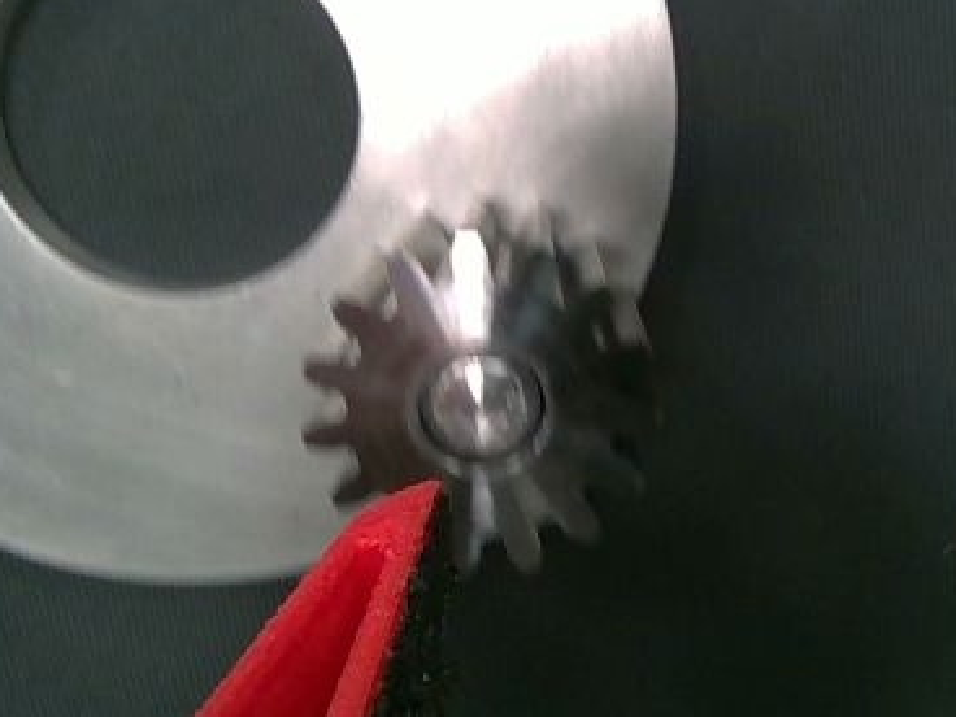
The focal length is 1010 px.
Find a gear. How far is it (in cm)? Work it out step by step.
Pixel: (497, 377)
Endpoints: (336, 301), (631, 461)
Apparent size = √((631 - 336)² + (461 - 301)²) = 336 px
Actual size ≈ 4.0 cm
Distance from the camera = focal length · actual size / apparent size = 1010 · 4.0 / 336 = 12.0 cm
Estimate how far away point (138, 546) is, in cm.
14.8
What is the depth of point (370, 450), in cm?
11.9
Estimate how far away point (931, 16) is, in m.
0.147
